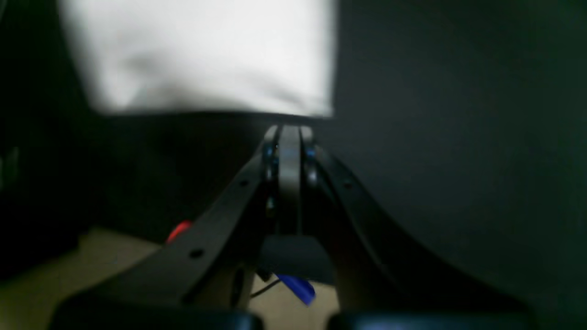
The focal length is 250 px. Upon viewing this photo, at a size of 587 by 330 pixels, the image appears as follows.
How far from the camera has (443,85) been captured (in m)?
0.191

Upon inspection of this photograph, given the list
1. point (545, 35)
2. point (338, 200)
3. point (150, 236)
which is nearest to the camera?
point (338, 200)

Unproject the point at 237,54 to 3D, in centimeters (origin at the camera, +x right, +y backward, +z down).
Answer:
(-4.5, -20.1, -8.9)

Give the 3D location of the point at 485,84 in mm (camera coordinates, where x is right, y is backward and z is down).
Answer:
(144, -187, -61)

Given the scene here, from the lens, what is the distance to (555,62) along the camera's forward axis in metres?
0.179

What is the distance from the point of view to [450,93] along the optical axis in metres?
0.191

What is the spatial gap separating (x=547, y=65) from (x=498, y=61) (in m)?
0.035

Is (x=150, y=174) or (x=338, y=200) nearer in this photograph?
(x=338, y=200)

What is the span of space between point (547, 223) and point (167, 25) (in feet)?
1.147

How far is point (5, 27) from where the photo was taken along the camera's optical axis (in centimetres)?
21.8

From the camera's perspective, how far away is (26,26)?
0.715 ft

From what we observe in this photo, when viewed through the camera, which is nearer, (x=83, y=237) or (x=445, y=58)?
(x=445, y=58)

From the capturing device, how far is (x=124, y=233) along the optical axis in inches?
9.82

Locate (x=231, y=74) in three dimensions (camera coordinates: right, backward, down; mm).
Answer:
(-51, -205, -74)

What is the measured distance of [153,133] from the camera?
224 mm

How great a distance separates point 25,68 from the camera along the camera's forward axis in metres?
0.226

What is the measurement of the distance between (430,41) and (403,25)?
0.023 meters

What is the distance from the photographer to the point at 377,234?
6.3 cm

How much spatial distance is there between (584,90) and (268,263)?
0.943 feet

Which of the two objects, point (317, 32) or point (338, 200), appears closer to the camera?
point (338, 200)

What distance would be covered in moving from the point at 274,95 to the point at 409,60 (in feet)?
0.351

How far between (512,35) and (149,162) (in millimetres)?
309

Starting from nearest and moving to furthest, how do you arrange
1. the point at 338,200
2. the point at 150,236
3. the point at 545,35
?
the point at 338,200
the point at 545,35
the point at 150,236
